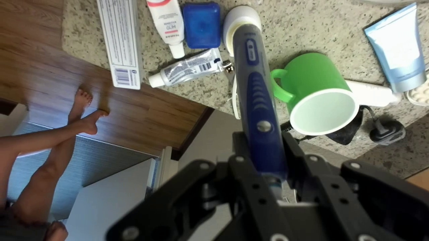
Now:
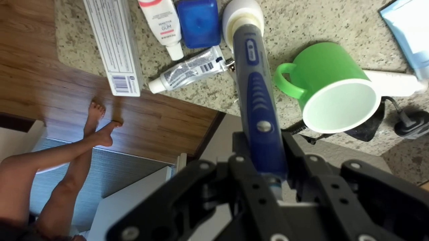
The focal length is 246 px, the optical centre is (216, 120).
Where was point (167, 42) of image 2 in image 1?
[170, 41]
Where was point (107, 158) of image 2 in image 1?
[90, 147]
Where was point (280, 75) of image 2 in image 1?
[272, 80]
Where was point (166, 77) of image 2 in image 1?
[166, 73]
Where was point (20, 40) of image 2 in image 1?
[7, 20]
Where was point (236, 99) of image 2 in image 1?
[230, 98]
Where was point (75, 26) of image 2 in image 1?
[82, 18]
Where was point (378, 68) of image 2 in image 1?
[359, 79]
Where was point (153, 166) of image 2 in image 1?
[137, 157]
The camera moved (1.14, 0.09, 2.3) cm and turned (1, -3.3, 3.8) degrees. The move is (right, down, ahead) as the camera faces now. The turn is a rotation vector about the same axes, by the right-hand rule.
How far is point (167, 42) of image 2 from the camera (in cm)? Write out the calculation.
Match in image 1: (170, 41)
Lens distortion: small
Without the rotation = (170, 41) rotated by (-1, 3.3, -3.8) degrees = (180, 49)
Shift in x = 180 - 167 = 13 px
Pixels from centre = 180 - 216 = -36 px
Depth = (focal length * move right - pixels from centre * move ahead) / shift = (246 * 1.14 - (-36) * 2.3) / 13 = (280.44 - (-82.8)) / 13 = 363.24 / 13 = 27.9 cm
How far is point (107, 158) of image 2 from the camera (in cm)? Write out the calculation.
Match in image 1: (90, 147)
Lens distortion: small
Without the rotation = (90, 147) rotated by (-1, 3.3, -3.8) degrees = (109, 158)
Shift in x = 109 - 107 = 2 px, too small to triangulate
Depth ~ 201.9 cm
